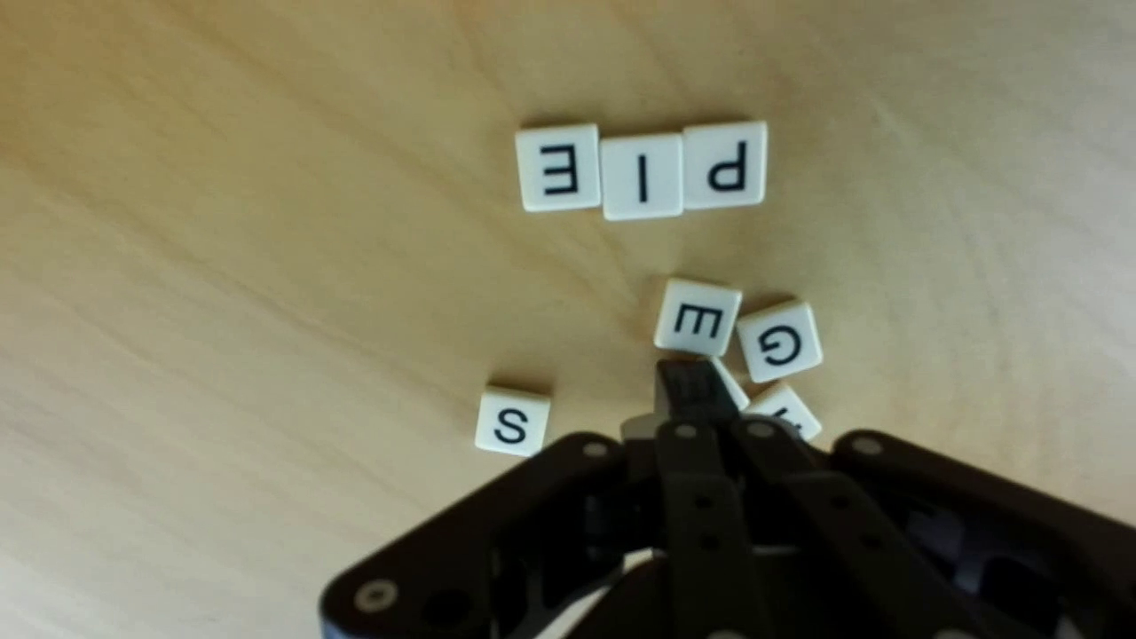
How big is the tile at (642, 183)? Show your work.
Real span ≈ 1.9 cm
Edges: (640, 136), (644, 218)
Span in pixels = sqrt((644 - 640)^2 + (218 - 136)^2) = 82 px
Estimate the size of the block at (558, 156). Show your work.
Real span ≈ 1.9 cm
Edges: (556, 126), (562, 210)
Span in pixels = sqrt((562 - 556)^2 + (210 - 126)^2) = 84 px
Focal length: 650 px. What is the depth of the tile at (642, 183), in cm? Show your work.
Distance = focal length * real span / span in pixels = 650 * 1.9 / 82 = 15.1 cm
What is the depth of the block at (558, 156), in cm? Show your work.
Distance = focal length * real span / span in pixels = 650 * 1.9 / 84 = 14.7 cm
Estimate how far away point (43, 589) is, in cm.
21.2
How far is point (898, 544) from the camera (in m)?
0.088
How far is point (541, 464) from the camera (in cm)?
11.5
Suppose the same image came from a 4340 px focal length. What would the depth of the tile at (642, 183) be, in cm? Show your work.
Distance = focal length * real span / span in pixels = 4340 * 1.9 / 82 = 100.6 cm
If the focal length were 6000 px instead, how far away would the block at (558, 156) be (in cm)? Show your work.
Distance = focal length * real span / span in pixels = 6000 * 1.9 / 84 = 135.7 cm
